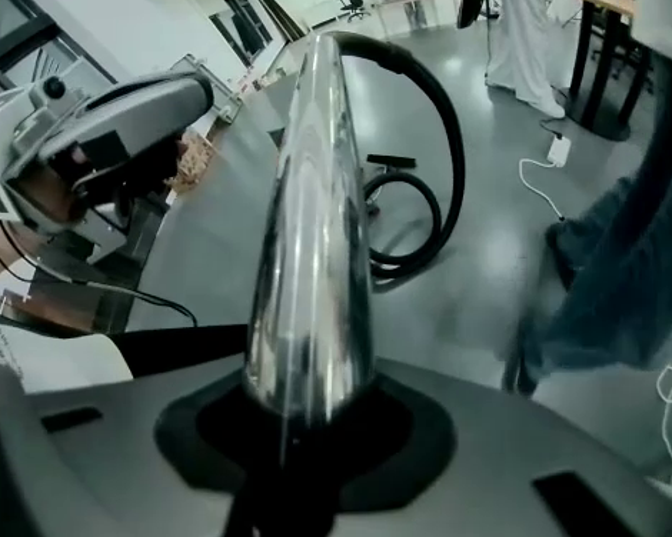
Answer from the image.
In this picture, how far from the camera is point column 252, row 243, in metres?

1.325 metres.

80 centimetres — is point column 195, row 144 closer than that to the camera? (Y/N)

N.

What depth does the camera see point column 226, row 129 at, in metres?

2.361 metres.

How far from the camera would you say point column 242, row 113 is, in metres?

2.402 metres.

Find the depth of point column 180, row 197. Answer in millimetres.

2038 millimetres.

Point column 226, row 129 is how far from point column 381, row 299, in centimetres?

300.8 centimetres.

